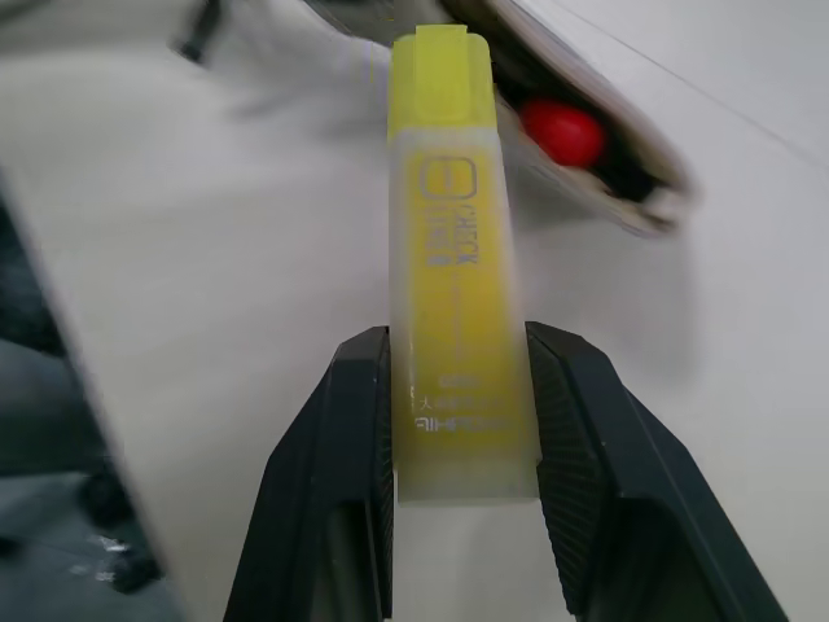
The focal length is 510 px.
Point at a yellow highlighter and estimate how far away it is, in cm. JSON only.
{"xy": [464, 428], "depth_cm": 8.0}
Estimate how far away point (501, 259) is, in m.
0.095
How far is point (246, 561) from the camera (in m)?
0.056
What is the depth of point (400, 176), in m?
0.105
